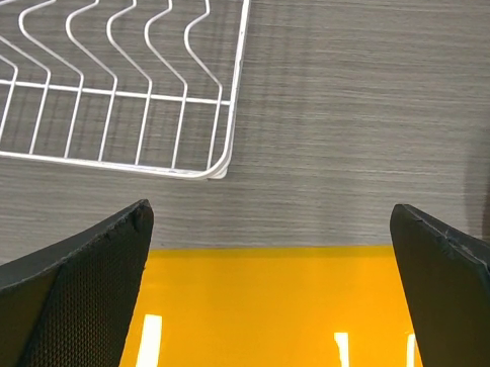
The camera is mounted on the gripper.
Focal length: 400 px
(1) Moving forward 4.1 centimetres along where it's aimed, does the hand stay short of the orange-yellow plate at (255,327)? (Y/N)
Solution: N
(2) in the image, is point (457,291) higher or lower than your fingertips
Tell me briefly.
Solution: In the image, point (457,291) appears lower than the fingertips.
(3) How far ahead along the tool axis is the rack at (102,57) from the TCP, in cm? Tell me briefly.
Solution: 22.8 centimetres from the fingertips.
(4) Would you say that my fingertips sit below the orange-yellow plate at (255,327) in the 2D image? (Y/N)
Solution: N.
